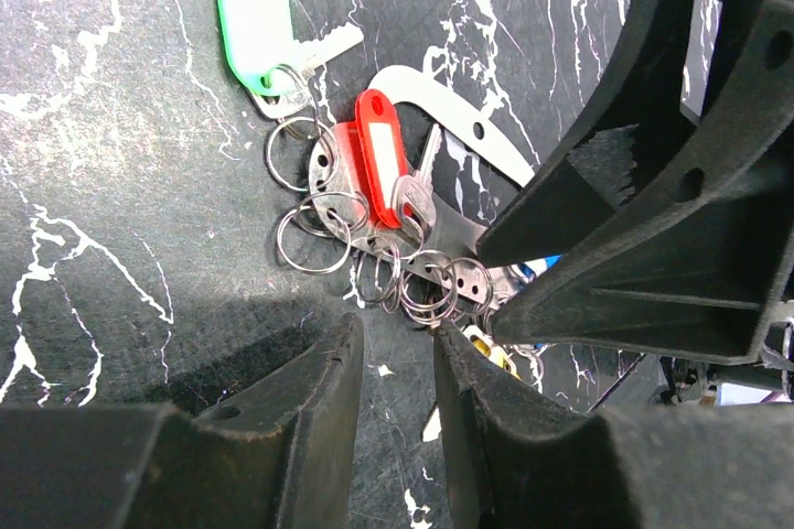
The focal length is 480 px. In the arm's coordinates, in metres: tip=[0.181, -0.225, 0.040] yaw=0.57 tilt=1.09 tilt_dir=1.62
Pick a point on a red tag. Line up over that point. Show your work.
Red tag: at (375, 110)
Where the gripper would land: (344, 319)
Gap right in the image ~ 0.009 m
Gap up in the image ~ 0.075 m
Image right, in the arm's axes = (cos(yaw), sin(yaw)) = (cos(0.57), sin(0.57)) = (0.842, 0.540)
Image up, in the arm's axes = (-sin(yaw), cos(yaw)) = (-0.540, 0.842)
Move = gap right * image right + gap up * image up = 0.009 * (0.842, 0.540) + 0.075 * (-0.540, 0.842) = (-0.033, 0.068) m
New position = tip + move = (0.181, -0.225) + (-0.033, 0.068) = (0.148, -0.157) m
Distance to move = sqrt((-0.033)**2 + 0.068**2) = 0.076 m
Already lined up (within 0.02 m)? 0.076 >= 0.02, so no
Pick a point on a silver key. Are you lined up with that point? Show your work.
Silver key: at (313, 52)
Where the gripper would land: (344, 319)
Gap right in the image ~ -0.015 m
Gap up in the image ~ 0.090 m
Image right, in the arm's axes = (cos(yaw), sin(yaw)) = (cos(0.57), sin(0.57)) = (0.842, 0.540)
Image up, in the arm's axes = (-sin(yaw), cos(yaw)) = (-0.540, 0.842)
Move = gap right * image right + gap up * image up = -0.015 * (0.842, 0.540) + 0.090 * (-0.540, 0.842) = (-0.061, 0.068) m
New position = tip + move = (0.181, -0.225) + (-0.061, 0.068) = (0.120, -0.157) m
Distance to move = sqrt((-0.061)**2 + 0.068**2) = 0.091 m
Lined up (within 0.02 m)? 0.091 >= 0.02, so no
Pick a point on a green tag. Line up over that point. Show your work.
Green tag: at (265, 30)
Where the gripper would land: (344, 319)
Gap right in the image ~ -0.032 m
Gap up in the image ~ 0.091 m
Image right, in the arm's axes = (cos(yaw), sin(yaw)) = (cos(0.57), sin(0.57)) = (0.842, 0.540)
Image up, in the arm's axes = (-sin(yaw), cos(yaw)) = (-0.540, 0.842)
Move = gap right * image right + gap up * image up = -0.032 * (0.842, 0.540) + 0.091 * (-0.540, 0.842) = (-0.076, 0.059) m
New position = tip + move = (0.181, -0.225) + (-0.076, 0.059) = (0.105, -0.166) m
Distance to move = sqrt((-0.076)**2 + 0.059**2) = 0.096 m
Already lined up (within 0.02 m)? 0.096 >= 0.02, so no
